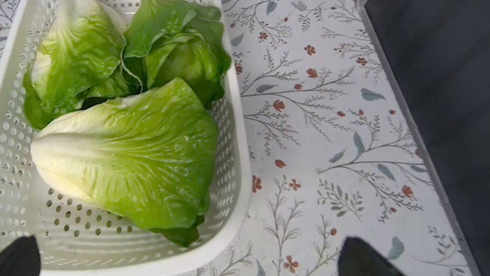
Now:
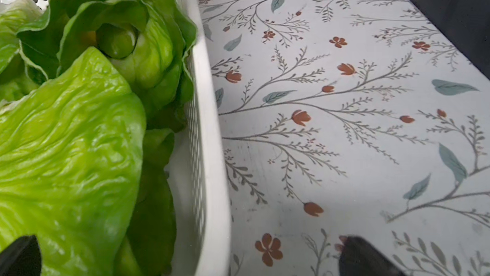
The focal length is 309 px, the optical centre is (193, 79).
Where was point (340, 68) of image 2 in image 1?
[308, 71]
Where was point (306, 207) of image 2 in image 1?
[276, 162]
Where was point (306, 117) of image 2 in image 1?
[282, 105]
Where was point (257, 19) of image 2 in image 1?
[255, 19]
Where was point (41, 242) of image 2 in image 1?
[164, 181]
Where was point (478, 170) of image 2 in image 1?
[371, 149]
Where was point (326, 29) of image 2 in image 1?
[303, 37]
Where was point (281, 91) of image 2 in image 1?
[268, 84]
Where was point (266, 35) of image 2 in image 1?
[261, 35]
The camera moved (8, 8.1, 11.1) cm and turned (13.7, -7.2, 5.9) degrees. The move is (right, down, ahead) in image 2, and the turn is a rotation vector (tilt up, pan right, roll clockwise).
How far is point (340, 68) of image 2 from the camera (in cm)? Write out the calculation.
In image 1: (308, 71)
Lens distortion: small
Corrected for the turn = (308, 71) rotated by (-13.7, 7.2, -5.9) degrees = (360, 133)
Disparity in y = 133 - 68 = 65 px
Pixels from centre = 133 - 79 = 54 px
Depth = (focal length × move down - pixels from centre × move ahead) / disparity = (309 × 8.1 - 54 × 11.1) / 65 = (2502.9 - 599.4) / 65 = 1903.5 / 65 = 29.3 cm
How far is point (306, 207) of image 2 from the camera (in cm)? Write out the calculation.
In image 1: (276, 162)
Lens distortion: small, but non-square pixels can throw off triangulation
Depth by eye ≈ 20.3 cm
